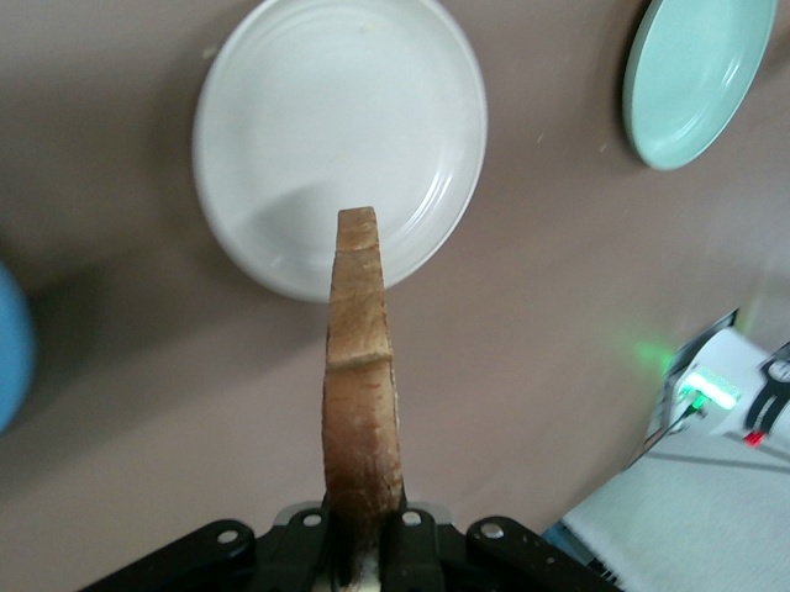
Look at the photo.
Q: Looking at this photo, what's the depth of the bread slice seen at column 363, row 369? Answer in inches. Roughly is fine.
A: 5
Q: How far is it from the bread slice seen at column 363, row 369 over to the beige plate seen at column 285, row 111? Answer in inches. Roughly is fine.
A: 9
